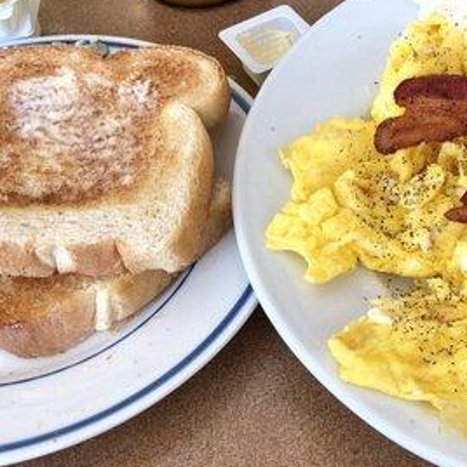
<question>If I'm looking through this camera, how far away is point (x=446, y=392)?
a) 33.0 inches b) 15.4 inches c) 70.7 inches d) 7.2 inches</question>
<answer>b</answer>
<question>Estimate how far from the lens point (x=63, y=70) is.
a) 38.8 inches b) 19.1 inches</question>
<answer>b</answer>
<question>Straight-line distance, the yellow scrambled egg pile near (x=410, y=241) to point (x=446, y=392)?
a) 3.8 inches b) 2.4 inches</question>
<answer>b</answer>
